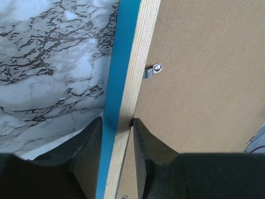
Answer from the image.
- Give me the range from the camera to the metal clip at (152, 70).
- 14.4cm.
- How much distance lies between the spot at (68, 62) and the metal clip at (152, 70), point to point?
- 6.3cm.
- What's the range from the camera to the spot at (167, 22)?
- 13.0cm.
- Identify whichever of the spot at (43, 183) and the spot at (132, 15) lies farther from the camera.
- The spot at (132, 15).
- Let me know the depth of the spot at (149, 4).
- 10.4cm.
- How far is the spot at (43, 183) to the spot at (220, 45)?
- 18.5cm.
- Find the distance between the spot at (68, 62) and the camera.
- 11.2cm.
- What's the distance from my viewpoint to the spot at (220, 45)?
- 18.0cm.
